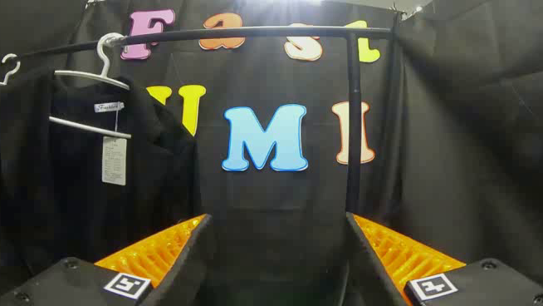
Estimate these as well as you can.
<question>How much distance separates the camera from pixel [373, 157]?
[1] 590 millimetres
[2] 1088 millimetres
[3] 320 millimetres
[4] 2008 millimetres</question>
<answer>[2]</answer>
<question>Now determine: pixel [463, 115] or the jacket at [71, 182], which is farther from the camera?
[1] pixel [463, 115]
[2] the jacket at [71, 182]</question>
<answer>[1]</answer>
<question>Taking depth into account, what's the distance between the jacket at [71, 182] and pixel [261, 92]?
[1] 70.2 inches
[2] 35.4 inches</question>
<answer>[2]</answer>
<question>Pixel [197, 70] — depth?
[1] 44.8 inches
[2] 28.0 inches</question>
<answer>[1]</answer>
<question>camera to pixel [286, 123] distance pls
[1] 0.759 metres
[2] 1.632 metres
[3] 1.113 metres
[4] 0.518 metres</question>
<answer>[3]</answer>
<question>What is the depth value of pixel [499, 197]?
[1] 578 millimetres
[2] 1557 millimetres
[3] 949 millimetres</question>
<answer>[1]</answer>
